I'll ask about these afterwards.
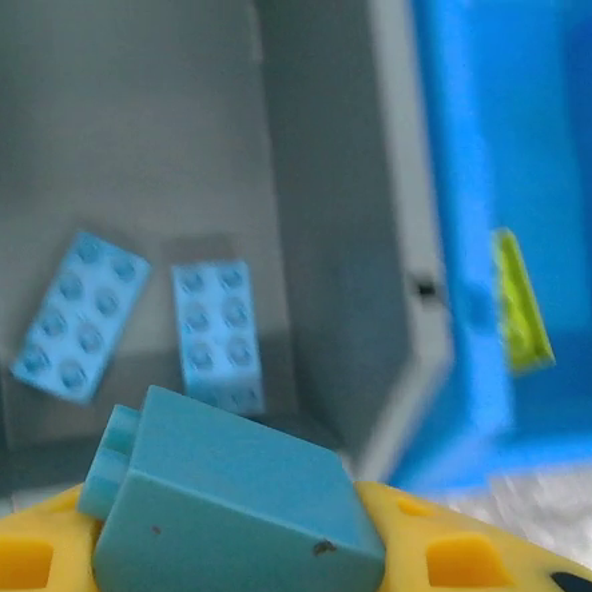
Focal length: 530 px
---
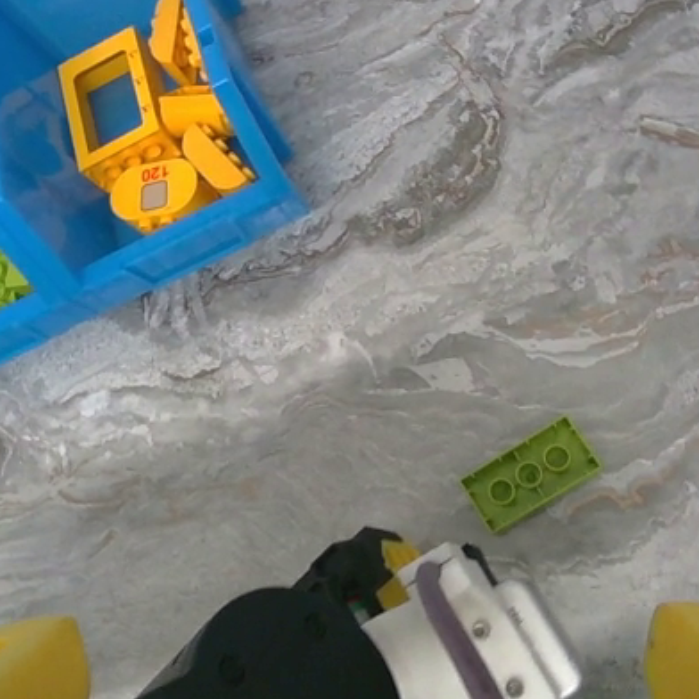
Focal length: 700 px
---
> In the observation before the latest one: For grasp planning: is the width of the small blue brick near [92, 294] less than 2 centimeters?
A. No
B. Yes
A
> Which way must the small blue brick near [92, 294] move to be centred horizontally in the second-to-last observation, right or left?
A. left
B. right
B
